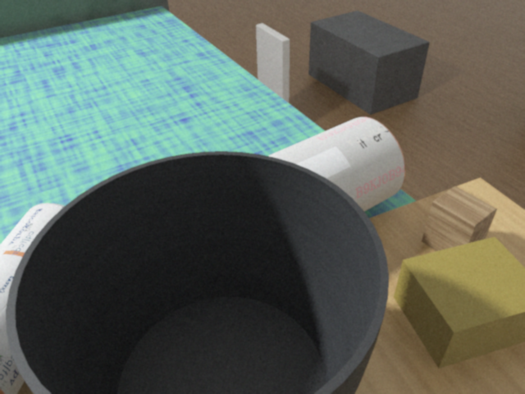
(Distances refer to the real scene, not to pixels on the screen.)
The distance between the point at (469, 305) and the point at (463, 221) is 6.6 cm.
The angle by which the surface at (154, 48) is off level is 0 deg.
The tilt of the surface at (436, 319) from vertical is 0 deg.
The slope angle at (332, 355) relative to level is 77 deg.
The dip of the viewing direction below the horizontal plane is 40 deg.
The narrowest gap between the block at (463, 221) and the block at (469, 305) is 0.8 cm.
